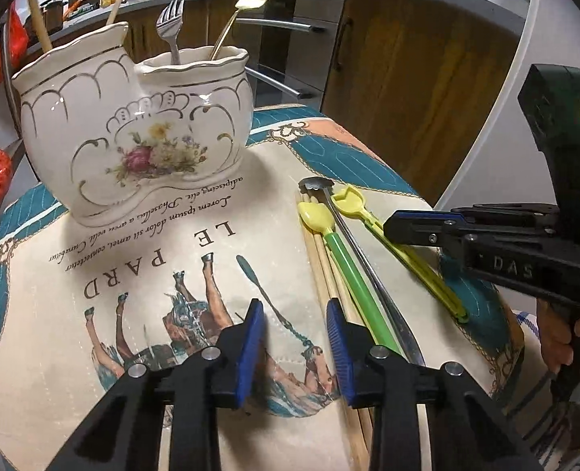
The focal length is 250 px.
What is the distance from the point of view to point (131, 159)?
12.8 cm

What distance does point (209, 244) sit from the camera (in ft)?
0.495

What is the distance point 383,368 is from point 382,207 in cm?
15.3

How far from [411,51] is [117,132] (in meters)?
0.507

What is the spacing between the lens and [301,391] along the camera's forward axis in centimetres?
10.2

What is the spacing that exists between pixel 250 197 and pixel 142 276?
9.5 centimetres

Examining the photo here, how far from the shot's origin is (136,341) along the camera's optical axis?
0.341ft

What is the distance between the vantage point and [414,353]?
0.118 m

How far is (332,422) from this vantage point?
3.67 inches

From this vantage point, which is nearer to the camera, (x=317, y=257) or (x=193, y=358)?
(x=193, y=358)

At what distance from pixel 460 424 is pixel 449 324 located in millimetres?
115

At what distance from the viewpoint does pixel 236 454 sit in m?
0.077

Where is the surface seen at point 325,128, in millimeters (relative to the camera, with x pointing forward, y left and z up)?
(265, -41, 123)

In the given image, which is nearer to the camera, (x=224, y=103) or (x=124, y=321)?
(x=124, y=321)

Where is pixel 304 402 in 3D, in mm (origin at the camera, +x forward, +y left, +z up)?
(99, -7, -79)

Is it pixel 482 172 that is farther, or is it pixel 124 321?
pixel 482 172

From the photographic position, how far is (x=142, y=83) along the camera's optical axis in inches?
4.30

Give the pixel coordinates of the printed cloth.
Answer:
(61, 365)

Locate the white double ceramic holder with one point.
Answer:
(135, 128)
